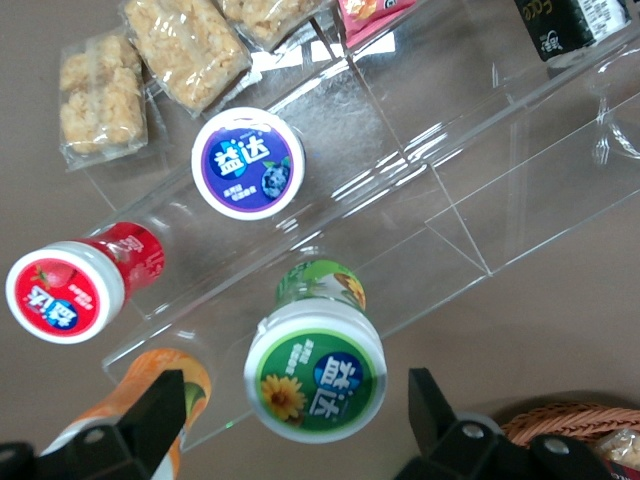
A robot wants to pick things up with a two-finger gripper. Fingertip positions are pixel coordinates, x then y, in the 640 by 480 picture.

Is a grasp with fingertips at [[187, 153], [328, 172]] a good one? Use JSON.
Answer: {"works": true}

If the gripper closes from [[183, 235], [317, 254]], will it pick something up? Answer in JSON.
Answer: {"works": false, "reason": "misses"}

